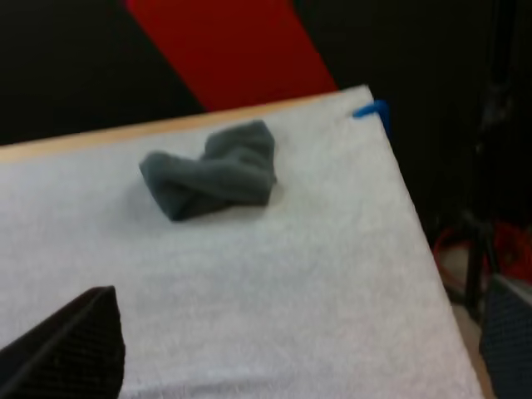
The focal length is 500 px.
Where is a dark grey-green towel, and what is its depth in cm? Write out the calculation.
Location: (233, 174)
Edge pixels: (152, 192), (273, 159)
Apparent size = √((273 - 152)² + (192 - 159)²) = 125 px
True size ≈ 16.7 cm
Distance = focal length · true size / apparent size = 500 · 16.7 / 125 = 66.8 cm
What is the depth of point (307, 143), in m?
0.735
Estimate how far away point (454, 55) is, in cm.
98.0
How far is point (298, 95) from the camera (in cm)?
101.5
